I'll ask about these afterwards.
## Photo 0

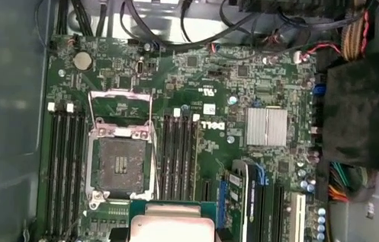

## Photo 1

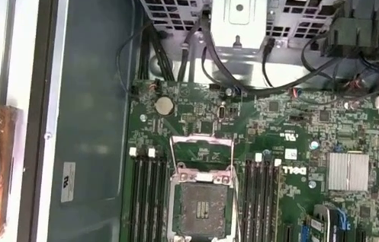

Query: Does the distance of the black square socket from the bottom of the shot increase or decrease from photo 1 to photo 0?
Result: increase
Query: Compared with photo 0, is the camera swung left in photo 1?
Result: yes
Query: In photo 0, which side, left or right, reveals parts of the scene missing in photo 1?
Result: right
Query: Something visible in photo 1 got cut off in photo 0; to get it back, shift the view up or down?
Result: up
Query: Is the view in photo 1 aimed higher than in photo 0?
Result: yes
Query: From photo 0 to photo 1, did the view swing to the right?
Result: no
